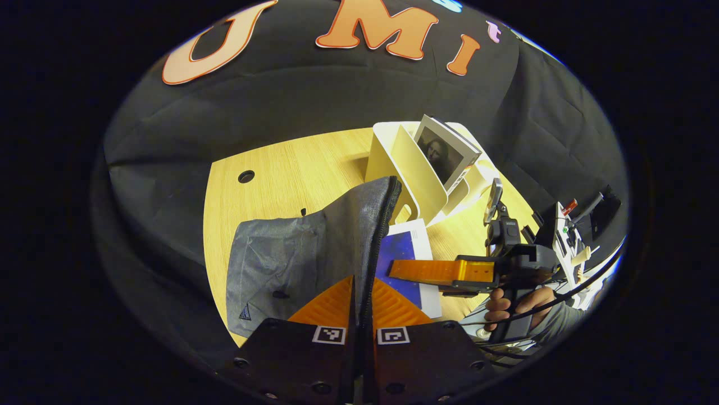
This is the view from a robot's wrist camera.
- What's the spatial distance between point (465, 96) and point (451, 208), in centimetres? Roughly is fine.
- Straight line: 56 cm.
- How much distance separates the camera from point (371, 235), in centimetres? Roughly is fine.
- Looks like 12 cm.
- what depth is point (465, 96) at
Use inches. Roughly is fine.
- 20 in or so.
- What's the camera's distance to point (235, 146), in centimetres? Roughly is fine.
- 49 cm, roughly.
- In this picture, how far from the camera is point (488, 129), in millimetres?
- Its depth is about 691 mm.
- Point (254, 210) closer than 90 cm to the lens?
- yes
